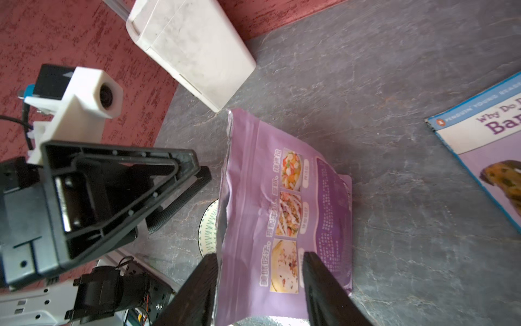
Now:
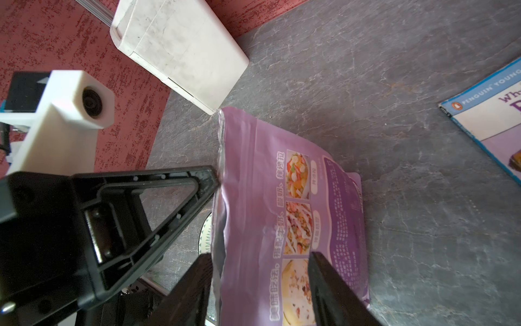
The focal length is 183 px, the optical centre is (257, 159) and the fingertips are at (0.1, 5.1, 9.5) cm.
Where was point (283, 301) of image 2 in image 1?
[272, 272]
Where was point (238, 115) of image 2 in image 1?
[243, 116]
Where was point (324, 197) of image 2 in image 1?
[314, 191]
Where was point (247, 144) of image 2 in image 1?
[250, 141]
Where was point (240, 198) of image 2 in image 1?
[241, 184]
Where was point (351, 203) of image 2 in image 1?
[339, 200]
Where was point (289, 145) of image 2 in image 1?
[286, 144]
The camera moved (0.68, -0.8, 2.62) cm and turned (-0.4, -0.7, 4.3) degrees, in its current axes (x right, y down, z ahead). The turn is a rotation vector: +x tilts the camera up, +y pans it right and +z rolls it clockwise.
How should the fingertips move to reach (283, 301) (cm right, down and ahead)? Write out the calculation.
In image 1: (272, 272)
Lens distortion: small
With the camera's turn undone = (272, 272) rotated by (0.4, 0.7, -4.3) degrees = (283, 269)
Parallax in y = 269 - 301 = -32 px
Pixels from centre = 269 - 159 = 110 px
Depth = (focal length * move down - pixels from centre * move ahead) / parallax = (183 * (-0.8) - 110 * 2.62) / (-32) = (-146.4 - 288.2) / (-32) = -434.6 / (-32) = 13.6 cm
Right of the camera ~ 2.0 cm
Down from the camera ~ 9.8 cm
From the fingertips = (right, down, depth) - fingertips = (2.0, 9.8, 13.6) - (0.1, 5.1, 9.5) = (1.9, 4.7, 4.1) cm
Would closing now pinch that exact spot? no
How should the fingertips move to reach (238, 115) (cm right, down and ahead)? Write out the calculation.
In image 1: (243, 116)
Lens distortion: small
With the camera's turn undone = (243, 116) rotated by (0.4, 0.7, -4.3) degrees = (242, 116)
Parallax in x = 242 - 238 = 4 px, too small to triangulate
Depth by eye ~ 14.1 cm
Right of the camera ~ -1.5 cm
Down from the camera ~ -3.2 cm
From the fingertips = (right, down, depth) - fingertips = (-1.5, -3.2, 14.1) - (0.1, 5.1, 9.5) = (-1.6, -8.3, 4.6) cm
Would closing now pinch that exact spot? no
